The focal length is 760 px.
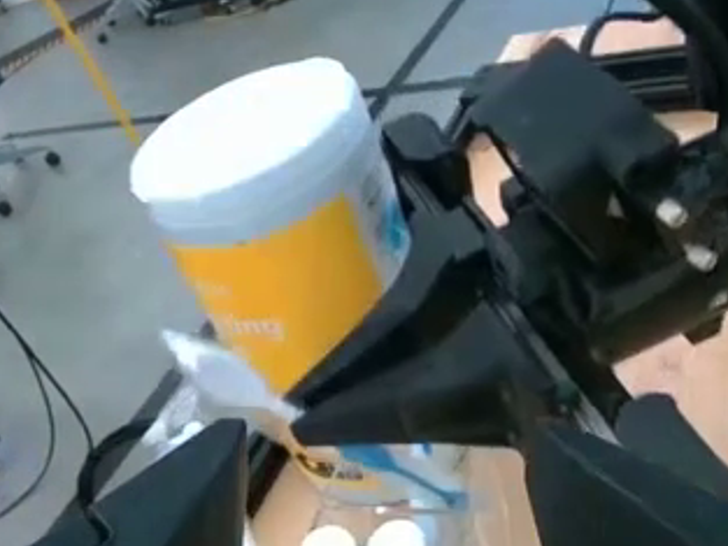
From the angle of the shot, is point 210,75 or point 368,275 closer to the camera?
point 368,275

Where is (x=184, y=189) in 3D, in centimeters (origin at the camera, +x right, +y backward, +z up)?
(-7.1, -29.4, 3.3)

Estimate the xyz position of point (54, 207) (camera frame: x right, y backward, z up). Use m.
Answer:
(-1.307, -3.109, 0.274)

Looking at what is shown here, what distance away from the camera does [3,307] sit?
2583 mm

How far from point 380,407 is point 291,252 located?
0.287 ft

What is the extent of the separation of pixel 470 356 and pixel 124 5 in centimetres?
534.5

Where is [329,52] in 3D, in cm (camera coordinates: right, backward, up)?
(-15.9, -334.3, 96.2)

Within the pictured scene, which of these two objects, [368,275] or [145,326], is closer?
[368,275]

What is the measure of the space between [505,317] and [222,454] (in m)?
0.152

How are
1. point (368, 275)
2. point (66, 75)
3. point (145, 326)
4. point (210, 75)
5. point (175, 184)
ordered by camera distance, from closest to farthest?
point (175, 184)
point (368, 275)
point (145, 326)
point (210, 75)
point (66, 75)

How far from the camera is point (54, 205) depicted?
3.130 metres

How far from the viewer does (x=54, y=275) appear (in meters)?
2.643

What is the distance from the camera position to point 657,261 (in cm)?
22.3

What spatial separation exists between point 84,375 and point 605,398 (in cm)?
209.8

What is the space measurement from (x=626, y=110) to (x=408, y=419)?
0.110 metres

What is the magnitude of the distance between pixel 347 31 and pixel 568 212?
3.441 m

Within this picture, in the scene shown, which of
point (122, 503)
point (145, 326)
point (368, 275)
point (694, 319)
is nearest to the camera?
point (122, 503)

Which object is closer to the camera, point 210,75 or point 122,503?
point 122,503

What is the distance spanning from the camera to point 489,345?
22.8 cm

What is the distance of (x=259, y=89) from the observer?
1.115 ft

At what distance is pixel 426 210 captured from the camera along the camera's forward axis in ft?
0.885

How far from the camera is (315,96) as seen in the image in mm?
313

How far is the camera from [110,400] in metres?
1.980
